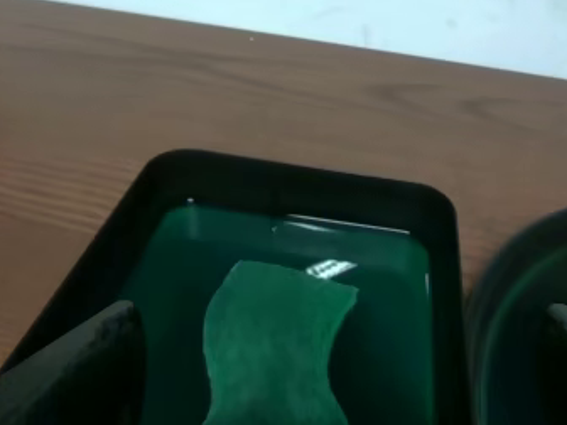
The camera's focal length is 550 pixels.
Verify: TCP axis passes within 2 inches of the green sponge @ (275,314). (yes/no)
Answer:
no
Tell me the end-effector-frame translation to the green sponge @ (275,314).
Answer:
left: 1.2 inches, down: 4.6 inches, forward: 5.0 inches
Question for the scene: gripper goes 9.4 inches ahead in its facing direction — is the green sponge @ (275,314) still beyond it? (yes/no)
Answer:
no
